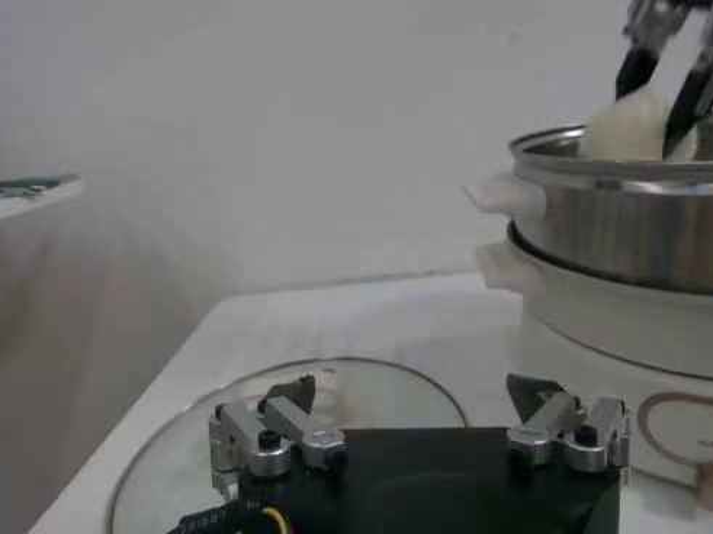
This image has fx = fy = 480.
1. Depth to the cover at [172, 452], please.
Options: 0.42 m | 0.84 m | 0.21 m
0.42 m
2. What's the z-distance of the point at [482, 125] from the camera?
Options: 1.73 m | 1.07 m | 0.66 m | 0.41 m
0.66 m
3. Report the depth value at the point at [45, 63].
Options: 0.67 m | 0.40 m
0.67 m
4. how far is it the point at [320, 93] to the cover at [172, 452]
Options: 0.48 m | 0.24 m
0.48 m
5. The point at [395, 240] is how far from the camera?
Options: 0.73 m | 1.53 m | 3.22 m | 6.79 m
0.73 m
